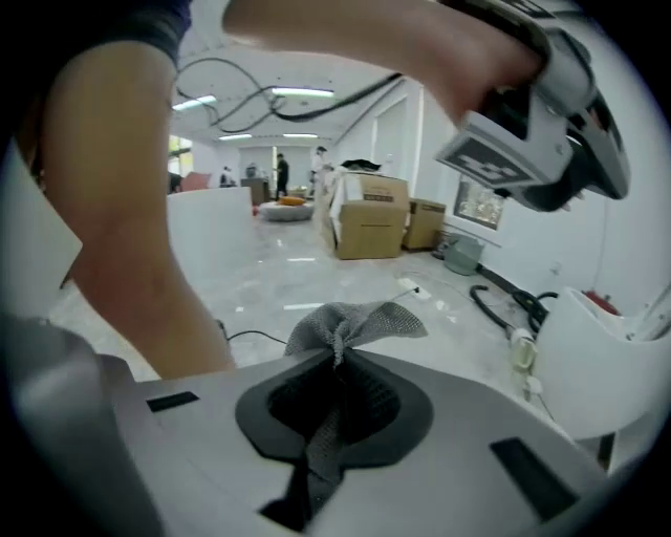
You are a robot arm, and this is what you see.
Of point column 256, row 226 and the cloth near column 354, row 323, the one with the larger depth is point column 256, row 226.
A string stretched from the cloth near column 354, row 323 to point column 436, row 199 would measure 259.0 centimeters.
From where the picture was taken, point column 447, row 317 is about 79.7 centimeters away.
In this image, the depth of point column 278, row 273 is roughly 110.3 centimeters.
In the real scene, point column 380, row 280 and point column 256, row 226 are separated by 212.0 centimeters, point to point.
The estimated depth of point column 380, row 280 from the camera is 110.7 centimeters.
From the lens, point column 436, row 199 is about 200.6 centimeters away.
